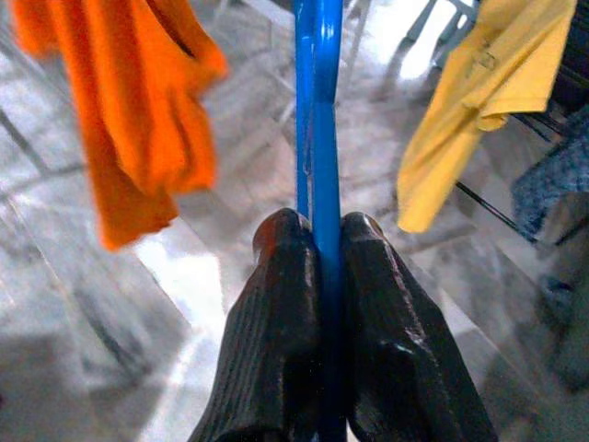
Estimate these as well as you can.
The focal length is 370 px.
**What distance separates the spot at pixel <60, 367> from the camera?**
728 millimetres.

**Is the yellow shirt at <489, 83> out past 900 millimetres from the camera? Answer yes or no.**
No.

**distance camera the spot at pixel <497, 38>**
648 millimetres.

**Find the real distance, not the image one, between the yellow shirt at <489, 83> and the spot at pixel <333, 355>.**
653 millimetres.

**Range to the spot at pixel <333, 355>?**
68 millimetres.

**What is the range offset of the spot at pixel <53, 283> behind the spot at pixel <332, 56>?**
718 millimetres.

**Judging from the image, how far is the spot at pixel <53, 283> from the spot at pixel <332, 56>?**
910 millimetres.

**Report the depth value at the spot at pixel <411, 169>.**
882 millimetres.

